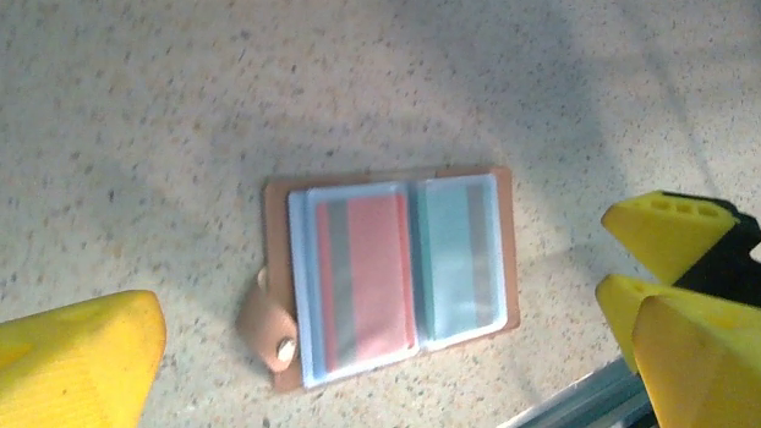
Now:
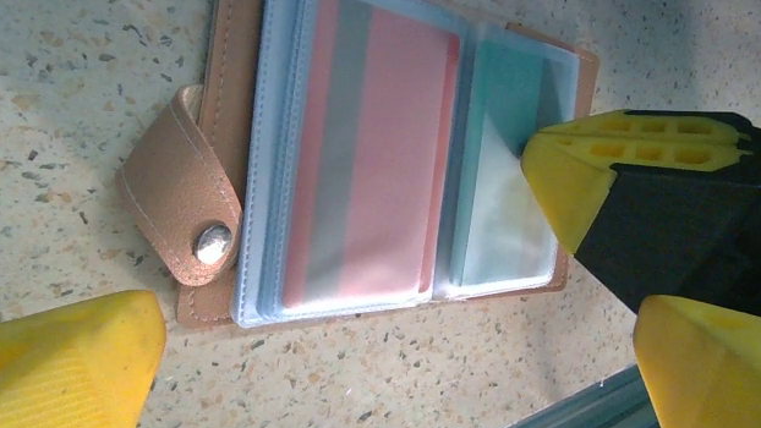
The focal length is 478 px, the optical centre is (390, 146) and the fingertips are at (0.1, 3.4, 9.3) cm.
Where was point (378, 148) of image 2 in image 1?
[365, 275]
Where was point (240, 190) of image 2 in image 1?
[294, 317]
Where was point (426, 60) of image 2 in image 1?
[384, 215]
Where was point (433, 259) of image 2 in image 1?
[414, 328]
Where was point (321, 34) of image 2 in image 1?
[321, 226]
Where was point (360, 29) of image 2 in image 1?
[342, 215]
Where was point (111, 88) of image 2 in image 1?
[224, 279]
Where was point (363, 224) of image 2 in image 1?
[364, 319]
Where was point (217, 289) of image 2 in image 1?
[292, 369]
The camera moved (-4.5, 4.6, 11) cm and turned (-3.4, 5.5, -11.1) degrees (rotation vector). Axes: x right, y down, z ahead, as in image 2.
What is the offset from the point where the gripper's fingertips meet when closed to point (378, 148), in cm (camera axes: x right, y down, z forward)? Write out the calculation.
Match in image 1: (365, 275)
Lens distortion: small
Corrected for the turn = (365, 275) rotated by (3.4, -5.5, 11.1) degrees = (298, 235)
Disparity in y = 235 - 148 = 87 px
Pixels from centre = 235 - 146 = 89 px
Depth = (focal length × move down - pixels from centre × move ahead) / disparity = (478 × 4.6 - 89 × 11) / 87 = (2198.8 - 979) / 87 = 1219.8 / 87 = 14.0 cm
Right of the camera = (x - centre x) × depth / focal length = (378 - 390) × 14.0 / 478 = -0.4 cm
Down from the camera = (y - centre y) × depth / focal length = (148 - 146) × 14.0 / 478 = 0.1 cm
From the fingertips = (right, down, depth) - fingertips = (-0.4, 0.1, 14.0) - (0.1, 3.4, 9.3) = (-0.5, -3.3, 4.7) cm
Is that point where the fingertips would close? no
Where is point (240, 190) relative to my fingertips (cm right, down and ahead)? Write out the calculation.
Match in image 1: (294, 317)
Lens distortion: small
Corrected for the turn = (294, 317) rotated by (3.4, -5.5, 11.1) degrees = (219, 264)
Disparity in y = 264 - 190 = 74 px
Pixels from centre = 264 - 146 = 118 px
Depth = (focal length × move down - pixels from centre × move ahead) / disparity = (478 × 4.6 - 118 × 11) / 74 = (2198.8 - 1298) / 74 = 900.8 / 74 = 12.2 cm
Right of the camera = (x - centre x) × depth / focal length = (240 - 390) × 12.2 / 478 = -3.8 cm
Down from the camera = (y - centre y) × depth / focal length = (190 - 146) × 12.2 / 478 = 1.1 cm
From the fingertips = (right, down, depth) - fingertips = (-3.8, 1.1, 12.2) - (0.1, 3.4, 9.3) = (-3.9, -2.3, 2.9) cm
Is that point where the fingertips would close? no
